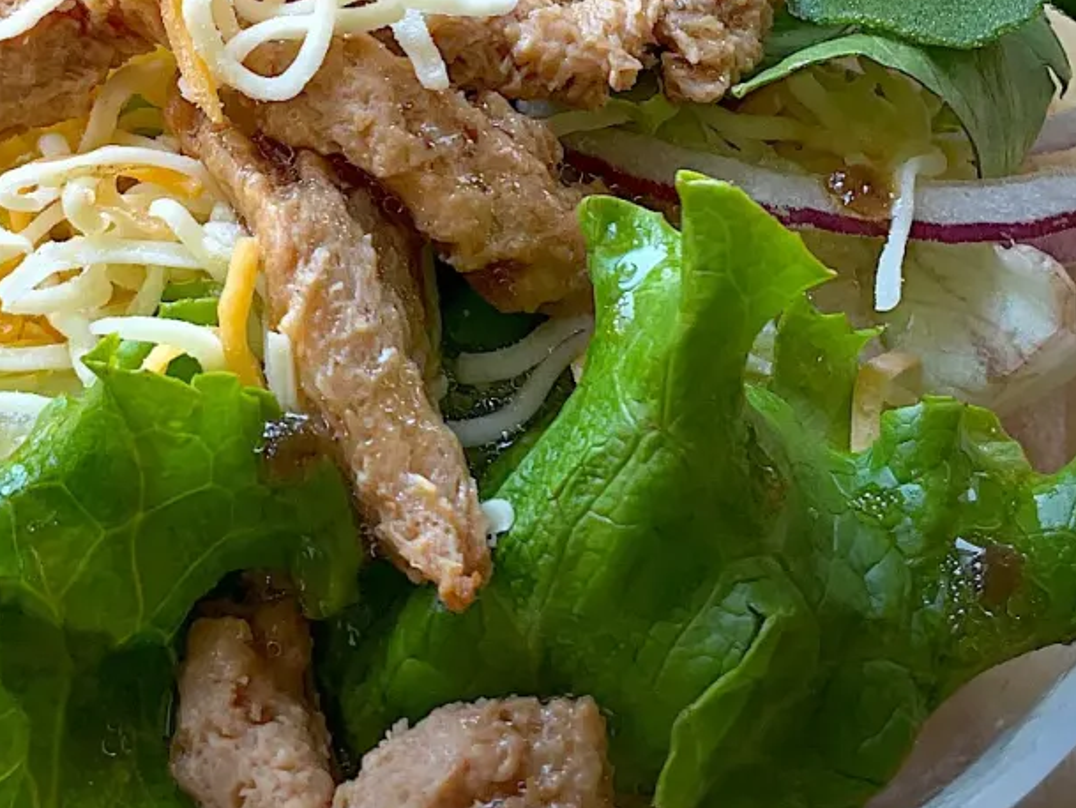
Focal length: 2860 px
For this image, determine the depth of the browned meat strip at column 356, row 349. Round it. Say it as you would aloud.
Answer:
Twenty-six centimetres
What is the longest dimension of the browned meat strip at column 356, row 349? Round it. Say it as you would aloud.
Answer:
Five centimetres
